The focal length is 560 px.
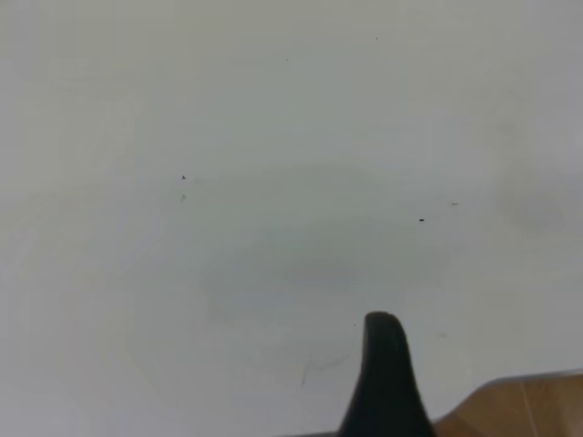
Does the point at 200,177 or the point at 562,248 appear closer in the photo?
the point at 562,248

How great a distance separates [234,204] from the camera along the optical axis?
19.20 inches

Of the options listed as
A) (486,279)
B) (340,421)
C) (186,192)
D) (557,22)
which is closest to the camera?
(340,421)

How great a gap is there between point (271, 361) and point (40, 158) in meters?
0.292

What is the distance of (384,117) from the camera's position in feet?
1.691

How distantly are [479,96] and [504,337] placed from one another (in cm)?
22.5

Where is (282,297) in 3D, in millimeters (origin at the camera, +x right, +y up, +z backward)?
(-12, -58, -447)

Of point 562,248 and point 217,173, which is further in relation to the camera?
point 217,173

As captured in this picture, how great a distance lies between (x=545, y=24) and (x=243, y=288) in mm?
390

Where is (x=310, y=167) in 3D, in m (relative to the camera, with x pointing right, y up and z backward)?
(0.011, 0.052, -0.499)

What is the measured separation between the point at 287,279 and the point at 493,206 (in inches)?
7.17

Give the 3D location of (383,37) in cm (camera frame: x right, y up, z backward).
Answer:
(8.5, 18.6, -55.7)

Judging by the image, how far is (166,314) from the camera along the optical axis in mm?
448

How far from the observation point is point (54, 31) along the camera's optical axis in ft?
1.948

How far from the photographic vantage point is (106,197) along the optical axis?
1.641 ft

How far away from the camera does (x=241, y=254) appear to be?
0.466 m

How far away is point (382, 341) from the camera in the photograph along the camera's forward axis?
0.359 feet

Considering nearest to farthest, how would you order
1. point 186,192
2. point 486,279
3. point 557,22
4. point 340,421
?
point 340,421, point 486,279, point 186,192, point 557,22

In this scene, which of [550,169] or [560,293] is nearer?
[560,293]

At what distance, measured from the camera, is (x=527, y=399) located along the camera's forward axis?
1.317 ft

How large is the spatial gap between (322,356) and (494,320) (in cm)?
13.3

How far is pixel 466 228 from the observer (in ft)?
1.512

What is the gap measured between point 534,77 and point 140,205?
0.378 m
